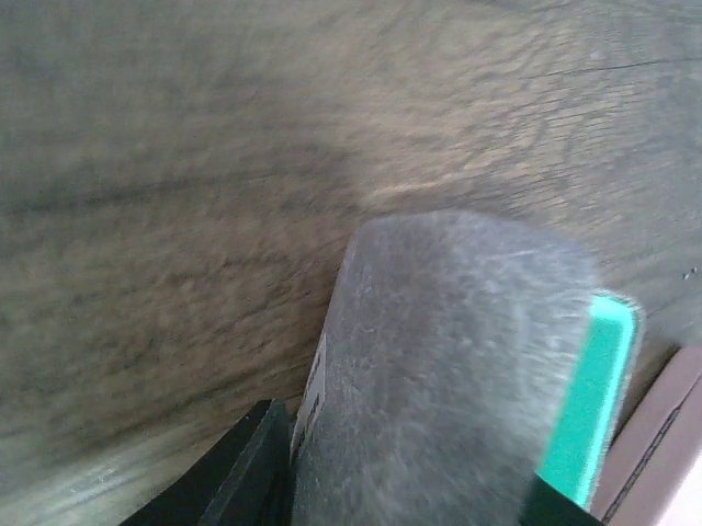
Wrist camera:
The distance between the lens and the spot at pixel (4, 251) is 7.9 centimeters.
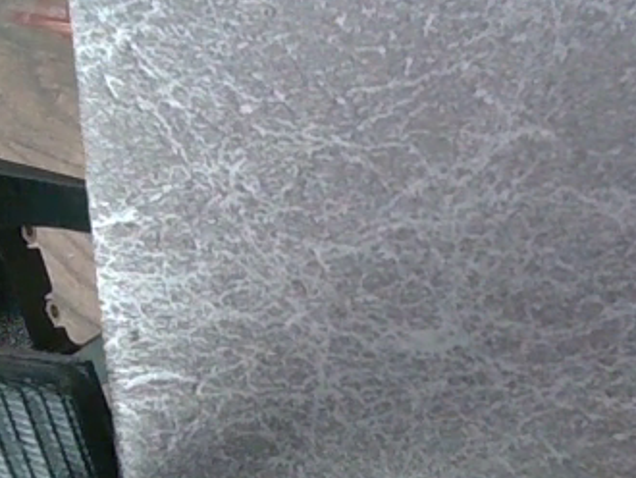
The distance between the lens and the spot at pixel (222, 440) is 7.8 centimeters.
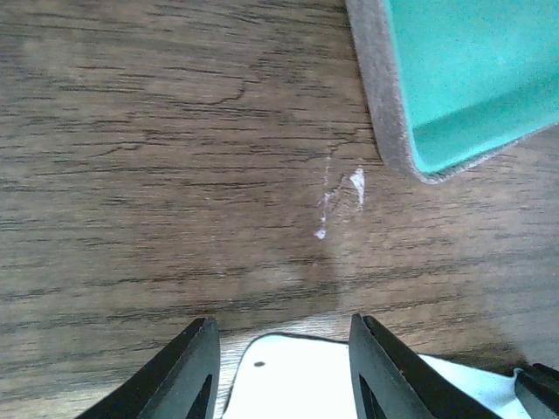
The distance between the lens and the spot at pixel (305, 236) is 9.8 centimeters.
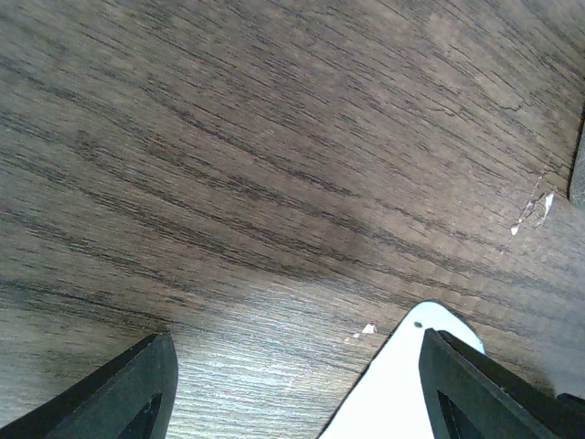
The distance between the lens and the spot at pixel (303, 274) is 10.7 centimeters.
